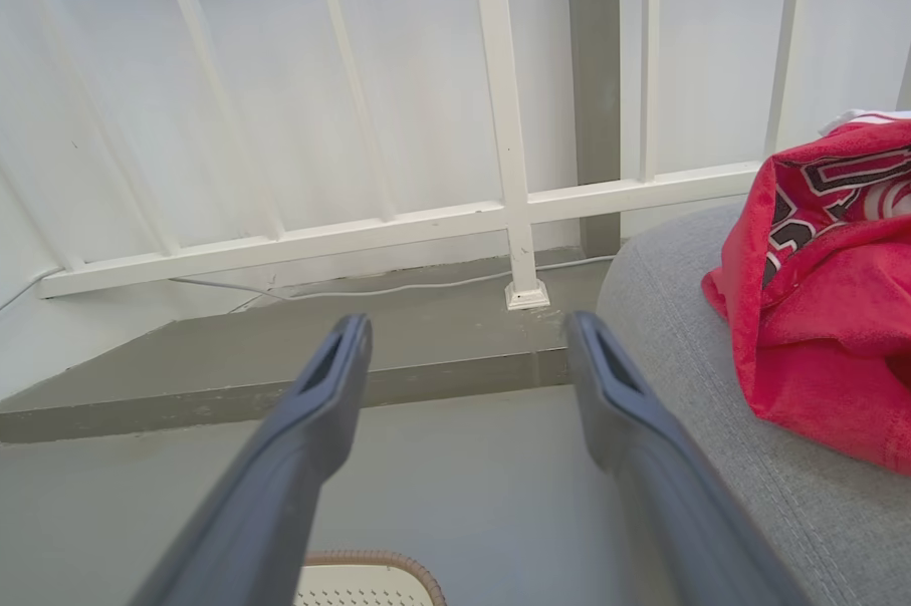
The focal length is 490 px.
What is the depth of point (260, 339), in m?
0.92
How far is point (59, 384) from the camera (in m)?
0.90
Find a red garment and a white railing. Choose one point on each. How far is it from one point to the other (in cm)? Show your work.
Red garment: at (850, 291), depth ≈ 22.3 cm
White railing: at (524, 208), depth ≈ 77.8 cm
Gap across the image ≈ 14.5 cm
Depth gap = 77.8 − 22.3 = 55.5 cm
Total distance = √(gap across the image² + depth gap²) = √(14.5² + 55.5²) = 57.4 cm
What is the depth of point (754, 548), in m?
0.06
